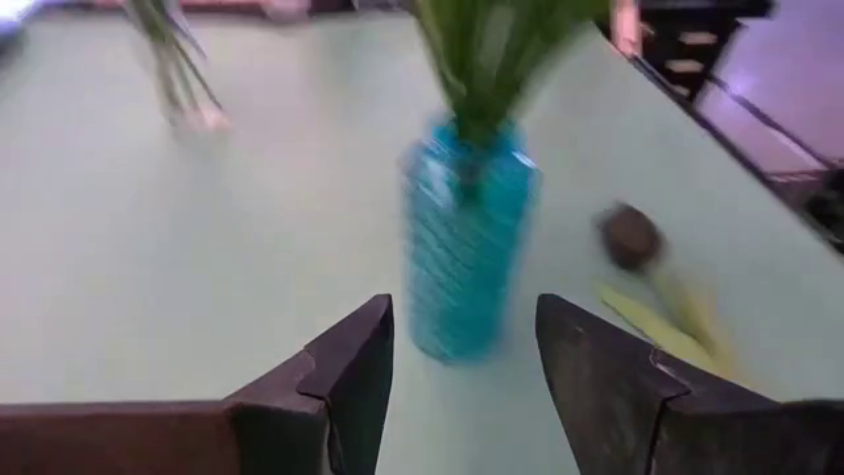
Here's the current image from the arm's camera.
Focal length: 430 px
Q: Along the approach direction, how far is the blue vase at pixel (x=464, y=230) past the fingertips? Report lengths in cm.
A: 6.5 centimeters along the approach axis.
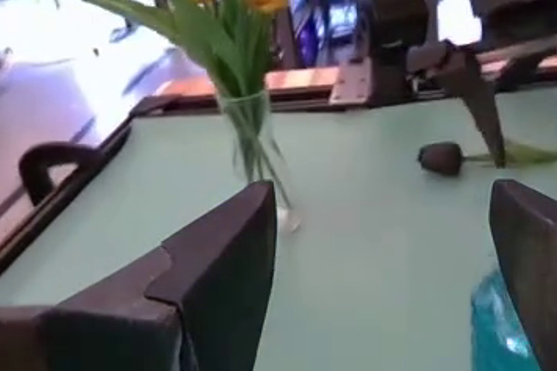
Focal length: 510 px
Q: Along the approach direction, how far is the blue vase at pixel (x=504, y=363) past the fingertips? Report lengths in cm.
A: 6.8 centimeters along the approach axis.
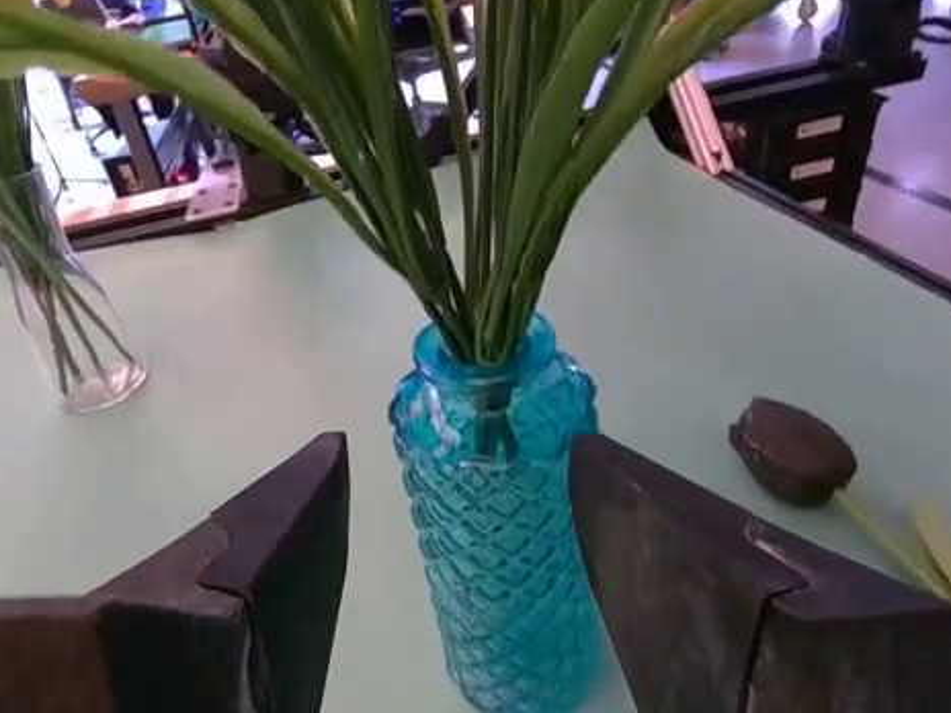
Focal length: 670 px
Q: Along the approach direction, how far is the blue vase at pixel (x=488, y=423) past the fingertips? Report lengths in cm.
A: 2.8 centimeters along the approach axis.
